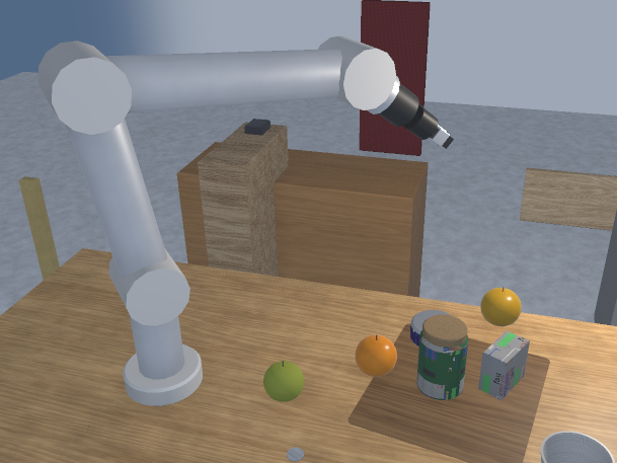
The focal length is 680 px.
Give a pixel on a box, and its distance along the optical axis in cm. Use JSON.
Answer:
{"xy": [504, 365], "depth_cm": 102.8}

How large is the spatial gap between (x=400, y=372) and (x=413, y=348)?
0.07 metres

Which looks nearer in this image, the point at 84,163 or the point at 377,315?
the point at 84,163

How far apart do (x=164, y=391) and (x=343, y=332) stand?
34.2cm

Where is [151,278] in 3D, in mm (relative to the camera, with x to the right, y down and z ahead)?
(-224, 67, 972)

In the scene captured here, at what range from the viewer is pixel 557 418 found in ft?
3.35

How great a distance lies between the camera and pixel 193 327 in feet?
4.11

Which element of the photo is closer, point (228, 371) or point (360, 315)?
point (228, 371)

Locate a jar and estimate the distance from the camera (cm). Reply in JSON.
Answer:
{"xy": [442, 357], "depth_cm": 101.7}

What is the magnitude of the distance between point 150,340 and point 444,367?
451 millimetres

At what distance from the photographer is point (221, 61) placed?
0.93 metres

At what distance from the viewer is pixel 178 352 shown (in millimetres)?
1076

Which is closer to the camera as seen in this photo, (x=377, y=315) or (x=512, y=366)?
(x=512, y=366)

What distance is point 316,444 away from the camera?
99.0 centimetres

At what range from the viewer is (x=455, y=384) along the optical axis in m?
1.05

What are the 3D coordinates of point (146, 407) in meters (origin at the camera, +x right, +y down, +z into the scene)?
(-0.255, 0.277, 1.069)

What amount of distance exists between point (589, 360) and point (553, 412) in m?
0.16

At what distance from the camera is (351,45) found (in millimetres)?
1038

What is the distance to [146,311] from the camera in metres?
0.99
